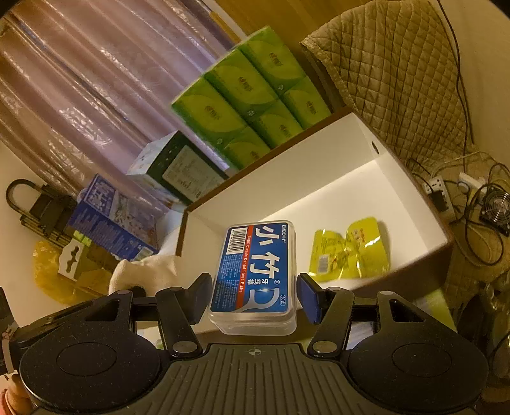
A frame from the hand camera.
Prompt: the blue label @ (252,281) broader than 9 centimeters
(yes/no)
Response: no

Prompt: Let me know the depth of the blue label @ (252,281). A rough figure will do.
Response: 13 centimeters or so.

